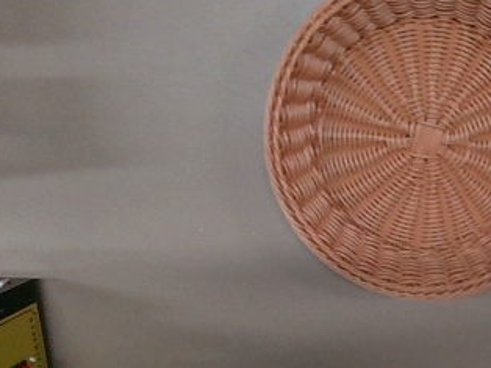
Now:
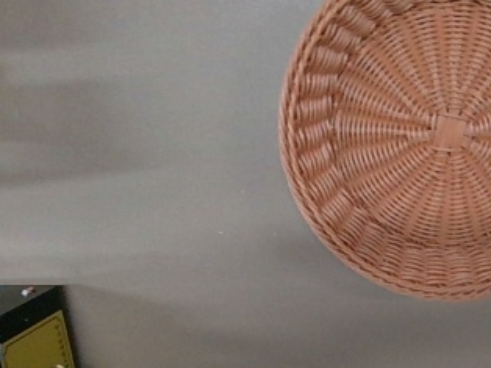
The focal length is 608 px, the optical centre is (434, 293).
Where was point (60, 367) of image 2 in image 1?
[32, 360]
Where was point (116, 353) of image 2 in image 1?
[90, 348]
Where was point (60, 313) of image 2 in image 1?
[34, 306]
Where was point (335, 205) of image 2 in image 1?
[315, 206]
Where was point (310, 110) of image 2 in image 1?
[294, 114]
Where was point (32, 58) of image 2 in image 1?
[20, 53]
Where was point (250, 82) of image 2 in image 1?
[237, 85]
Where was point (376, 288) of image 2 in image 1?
[351, 289]
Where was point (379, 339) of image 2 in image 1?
[353, 338]
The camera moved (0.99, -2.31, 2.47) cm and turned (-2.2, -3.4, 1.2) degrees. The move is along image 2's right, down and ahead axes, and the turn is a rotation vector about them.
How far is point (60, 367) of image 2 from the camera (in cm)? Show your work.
Same point in image 1: (32, 360)
Lens distortion: small
Corrected for the turn = (32, 360) rotated by (2.2, 3.4, -1.2) degrees = (84, 342)
Parallax in y = 342 − 367 = -25 px
Pixels from centre = 342 − 293 = 49 px
Depth = (focal length × move down − pixels from centre × move ahead) ÷ parallax = (608 × (-2.31) − 49 × 2.47) ÷ (-25) = (-1404.48 − 121.03) ÷ (-25) = -1525.51 ÷ (-25) = 61.0 cm
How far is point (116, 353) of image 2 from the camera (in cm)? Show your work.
Same point in image 1: (90, 348)
Lens distortion: small
Corrected for the turn = (90, 348) rotated by (2.2, 3.4, -1.2) degrees = (138, 330)
Parallax in y = 330 − 353 = -23 px
Pixels from centre = 330 − 293 = 37 px
Depth = (focal length × move down − pixels from centre × move ahead) ÷ parallax = (608 × (-2.31) − 37 × 2.47) ÷ (-23) = (-1404.48 − 91.39) ÷ (-23) = -1495.87 ÷ (-23) = 65.0 cm
